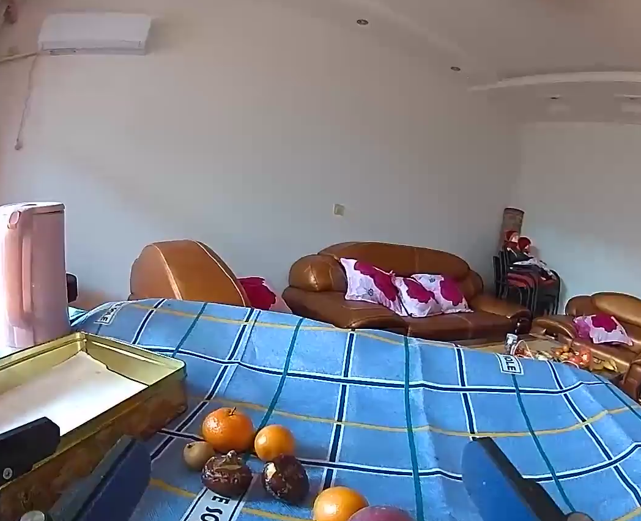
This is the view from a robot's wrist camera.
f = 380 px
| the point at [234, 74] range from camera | 2.54 m |
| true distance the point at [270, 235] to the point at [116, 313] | 2.36 m |
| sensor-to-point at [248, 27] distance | 2.51 m |
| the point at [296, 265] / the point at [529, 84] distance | 3.08 m |
